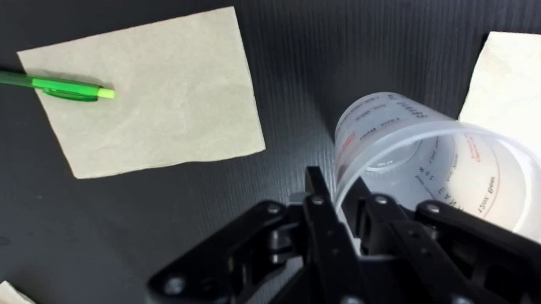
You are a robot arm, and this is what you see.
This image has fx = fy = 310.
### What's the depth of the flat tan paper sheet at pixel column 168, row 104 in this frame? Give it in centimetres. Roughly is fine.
23 centimetres

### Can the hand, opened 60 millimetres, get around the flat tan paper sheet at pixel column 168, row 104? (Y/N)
N

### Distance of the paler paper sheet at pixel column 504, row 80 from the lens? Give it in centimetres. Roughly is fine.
21 centimetres

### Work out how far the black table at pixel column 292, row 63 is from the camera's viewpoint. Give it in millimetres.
215 millimetres

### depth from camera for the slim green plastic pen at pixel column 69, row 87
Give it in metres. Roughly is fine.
0.23 metres

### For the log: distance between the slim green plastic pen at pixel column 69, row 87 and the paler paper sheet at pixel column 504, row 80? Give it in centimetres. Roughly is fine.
30 centimetres

